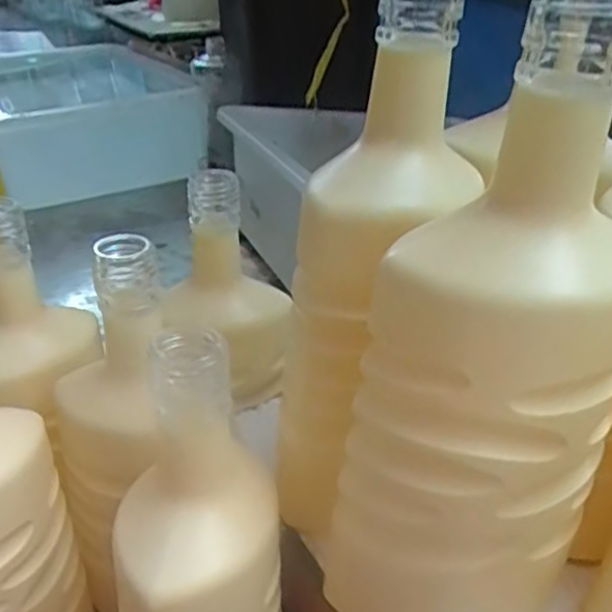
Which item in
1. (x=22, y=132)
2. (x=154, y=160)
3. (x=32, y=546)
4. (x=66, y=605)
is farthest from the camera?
(x=154, y=160)

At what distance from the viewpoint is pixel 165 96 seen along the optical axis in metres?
0.864

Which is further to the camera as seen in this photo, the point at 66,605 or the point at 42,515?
the point at 66,605

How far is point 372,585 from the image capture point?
0.947 feet

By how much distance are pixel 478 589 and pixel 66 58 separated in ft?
2.808

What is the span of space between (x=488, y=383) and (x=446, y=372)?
0.044ft

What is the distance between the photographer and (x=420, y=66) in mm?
274

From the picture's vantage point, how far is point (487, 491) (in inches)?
9.51

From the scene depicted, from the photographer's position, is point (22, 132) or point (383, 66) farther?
point (22, 132)

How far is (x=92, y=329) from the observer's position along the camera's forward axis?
1.361 feet

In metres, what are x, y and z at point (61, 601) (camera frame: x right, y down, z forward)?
(-0.134, 0.162, 0.360)

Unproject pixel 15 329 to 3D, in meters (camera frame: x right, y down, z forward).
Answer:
(-0.163, 0.013, 0.374)

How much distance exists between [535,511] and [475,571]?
0.033 metres

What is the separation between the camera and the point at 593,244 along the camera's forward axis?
22.9 centimetres

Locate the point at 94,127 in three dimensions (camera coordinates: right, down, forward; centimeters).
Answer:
(-25.6, -21.6, 83.6)

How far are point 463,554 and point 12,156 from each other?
778mm

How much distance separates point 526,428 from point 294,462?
0.447 feet

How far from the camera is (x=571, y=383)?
226mm

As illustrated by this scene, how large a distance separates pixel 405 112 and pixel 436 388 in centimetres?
11.6

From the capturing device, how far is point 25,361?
15.07 inches

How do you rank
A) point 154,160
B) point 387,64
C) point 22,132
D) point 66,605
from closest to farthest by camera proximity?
point 387,64
point 66,605
point 22,132
point 154,160

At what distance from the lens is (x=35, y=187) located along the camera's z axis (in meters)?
0.930

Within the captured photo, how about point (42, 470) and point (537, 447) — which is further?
point (42, 470)
